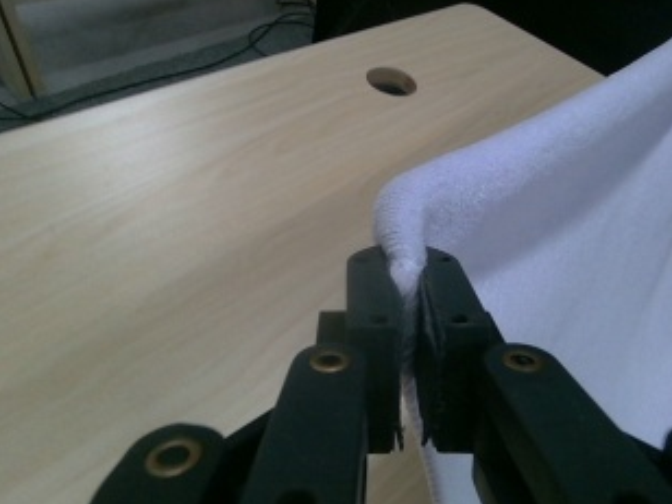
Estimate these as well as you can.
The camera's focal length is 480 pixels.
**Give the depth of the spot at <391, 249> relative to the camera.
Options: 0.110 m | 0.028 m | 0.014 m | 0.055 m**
0.110 m

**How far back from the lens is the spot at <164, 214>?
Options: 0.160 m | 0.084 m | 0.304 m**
0.304 m

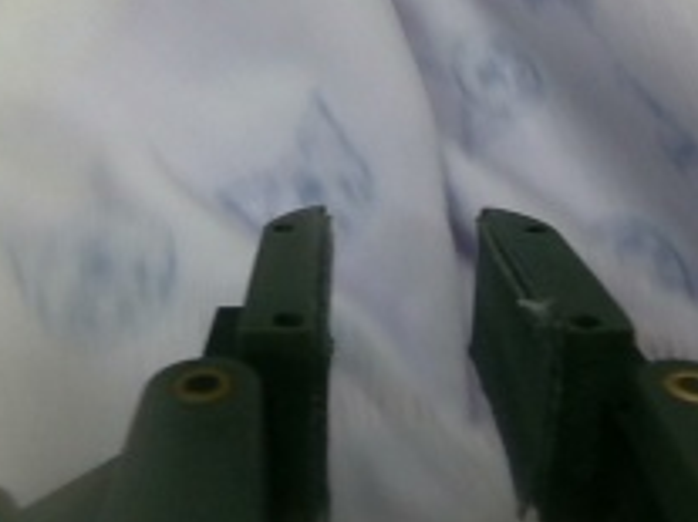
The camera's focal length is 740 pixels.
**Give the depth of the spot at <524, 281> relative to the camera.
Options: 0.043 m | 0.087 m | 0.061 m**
0.087 m

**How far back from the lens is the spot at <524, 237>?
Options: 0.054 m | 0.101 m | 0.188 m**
0.101 m

